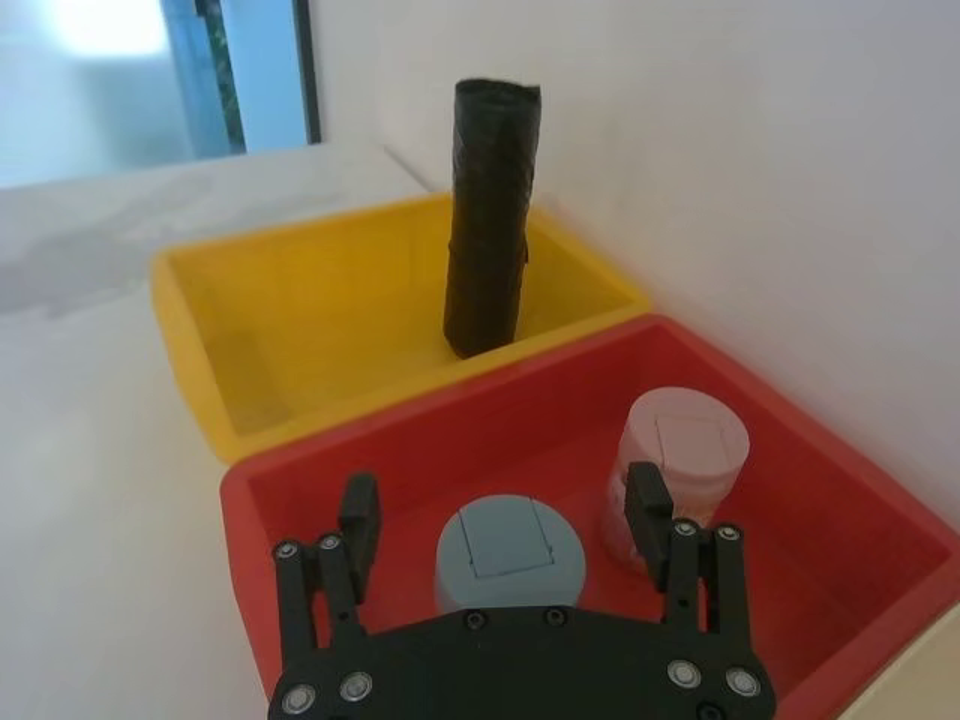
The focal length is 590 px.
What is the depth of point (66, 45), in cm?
164.9
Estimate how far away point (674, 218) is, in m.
0.331
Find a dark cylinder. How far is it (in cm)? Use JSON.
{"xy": [495, 113], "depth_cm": 28.3}
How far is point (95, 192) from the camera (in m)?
0.534
